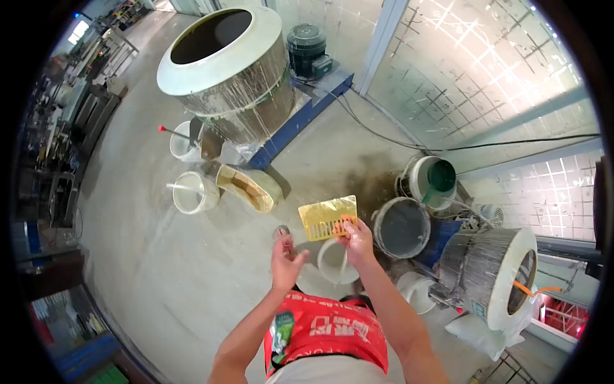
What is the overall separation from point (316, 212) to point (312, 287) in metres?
0.91

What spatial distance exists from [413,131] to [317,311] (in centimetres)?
140.3

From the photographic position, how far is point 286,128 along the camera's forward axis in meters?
1.05

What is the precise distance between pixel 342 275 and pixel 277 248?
492 mm

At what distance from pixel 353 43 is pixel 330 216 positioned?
114.6 cm

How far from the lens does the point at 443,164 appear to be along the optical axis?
1.02 m

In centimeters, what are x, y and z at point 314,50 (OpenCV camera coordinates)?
(2.6, -87.1, 84.2)

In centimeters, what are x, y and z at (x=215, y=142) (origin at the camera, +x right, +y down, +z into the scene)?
(-49.1, -33.3, 89.5)

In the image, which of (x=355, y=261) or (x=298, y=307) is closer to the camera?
(x=355, y=261)

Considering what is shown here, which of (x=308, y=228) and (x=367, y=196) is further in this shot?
(x=367, y=196)

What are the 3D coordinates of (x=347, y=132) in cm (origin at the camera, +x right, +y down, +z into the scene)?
(26.6, -53.3, 131.2)

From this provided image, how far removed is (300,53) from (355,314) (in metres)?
1.25

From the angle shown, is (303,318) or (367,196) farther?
(367,196)

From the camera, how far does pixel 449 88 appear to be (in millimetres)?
712

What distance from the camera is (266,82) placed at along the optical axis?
557mm

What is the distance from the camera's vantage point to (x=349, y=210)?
1.700ft

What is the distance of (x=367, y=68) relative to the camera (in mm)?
1042

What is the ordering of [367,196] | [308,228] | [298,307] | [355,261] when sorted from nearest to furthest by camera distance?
[355,261], [308,228], [298,307], [367,196]

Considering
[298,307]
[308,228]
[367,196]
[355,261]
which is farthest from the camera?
[367,196]

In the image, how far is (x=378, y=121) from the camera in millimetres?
1326

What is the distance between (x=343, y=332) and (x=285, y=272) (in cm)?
25.4

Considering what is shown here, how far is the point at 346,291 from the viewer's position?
1206 mm

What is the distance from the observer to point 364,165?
1.32m
